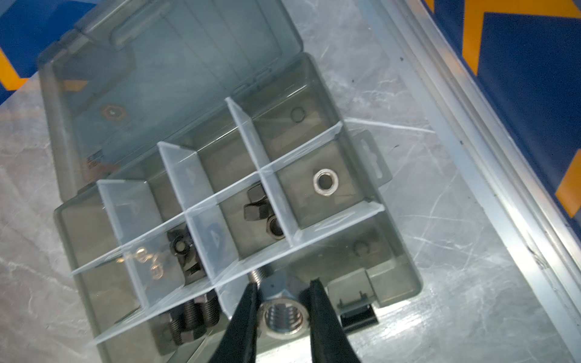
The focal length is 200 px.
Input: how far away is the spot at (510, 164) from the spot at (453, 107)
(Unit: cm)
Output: 9.2
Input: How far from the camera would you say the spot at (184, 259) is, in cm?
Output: 22.9
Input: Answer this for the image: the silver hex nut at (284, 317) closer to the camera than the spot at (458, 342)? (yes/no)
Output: Yes
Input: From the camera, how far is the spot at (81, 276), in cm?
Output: 21.1
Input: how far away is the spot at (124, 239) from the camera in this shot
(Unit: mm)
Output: 191
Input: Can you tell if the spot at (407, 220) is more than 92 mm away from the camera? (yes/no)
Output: Yes
